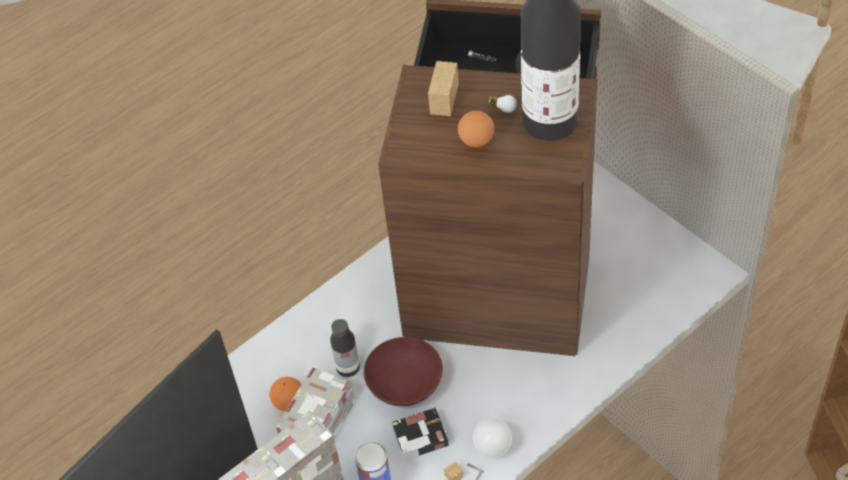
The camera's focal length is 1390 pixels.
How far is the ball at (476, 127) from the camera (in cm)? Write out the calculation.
Real size ~ 5.4 cm
Endpoints: (476, 111), (476, 146)
Size in pixels = 146 - 111 = 35 px
Distance from the camera = focal length * real size / size in pixels = 1390 * 5.4 / 35 = 214.5 cm
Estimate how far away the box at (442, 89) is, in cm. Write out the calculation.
Real size ~ 8.6 cm
Endpoints: (437, 114), (449, 62)
Size in pixels = sqrt((449 - 437)**2 + (114 - 62)**2) = 53 px
Distance from the camera = focal length * real size / size in pixels = 1390 * 8.6 / 53 = 225.5 cm
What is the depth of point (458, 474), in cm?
236.2
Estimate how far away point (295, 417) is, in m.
2.396
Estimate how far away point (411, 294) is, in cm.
245.1
